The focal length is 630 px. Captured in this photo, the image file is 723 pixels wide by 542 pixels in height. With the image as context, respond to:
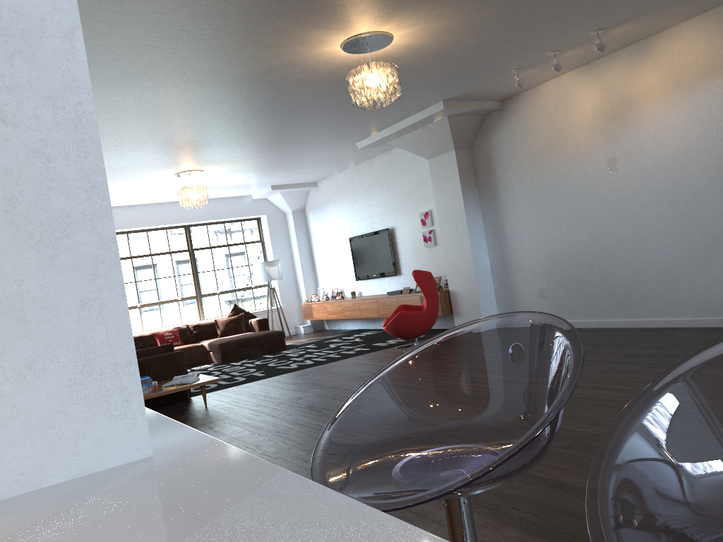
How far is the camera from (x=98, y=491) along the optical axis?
1.03m

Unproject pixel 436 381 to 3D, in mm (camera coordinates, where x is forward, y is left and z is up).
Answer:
(1317, -158, -232)

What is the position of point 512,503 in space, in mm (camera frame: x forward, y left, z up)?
(2805, -675, -1042)

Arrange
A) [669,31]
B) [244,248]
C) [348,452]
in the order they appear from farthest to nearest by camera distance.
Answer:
1. [244,248]
2. [669,31]
3. [348,452]

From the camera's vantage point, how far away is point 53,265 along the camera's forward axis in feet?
3.76

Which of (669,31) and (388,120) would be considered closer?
(669,31)

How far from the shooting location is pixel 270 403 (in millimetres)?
6065

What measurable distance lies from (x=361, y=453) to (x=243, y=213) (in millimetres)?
11896

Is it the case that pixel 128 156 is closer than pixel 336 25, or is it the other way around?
pixel 336 25

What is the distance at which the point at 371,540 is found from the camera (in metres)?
0.68

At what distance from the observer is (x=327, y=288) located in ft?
41.9

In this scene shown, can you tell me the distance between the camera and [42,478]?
3.64 feet

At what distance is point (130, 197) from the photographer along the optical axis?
10815 mm

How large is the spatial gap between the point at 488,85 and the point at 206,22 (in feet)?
12.8

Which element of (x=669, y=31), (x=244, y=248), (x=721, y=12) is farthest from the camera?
(x=244, y=248)

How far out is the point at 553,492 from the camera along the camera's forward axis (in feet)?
9.36

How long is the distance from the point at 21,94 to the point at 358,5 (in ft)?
12.1

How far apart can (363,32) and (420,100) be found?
2.54 metres

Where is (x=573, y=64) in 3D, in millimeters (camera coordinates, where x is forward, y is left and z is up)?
(6932, -2349, 2286)

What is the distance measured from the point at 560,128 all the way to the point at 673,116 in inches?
54.7

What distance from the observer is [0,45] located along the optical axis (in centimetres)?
113

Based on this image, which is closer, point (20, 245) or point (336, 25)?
point (20, 245)

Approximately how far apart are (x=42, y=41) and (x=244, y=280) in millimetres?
11997
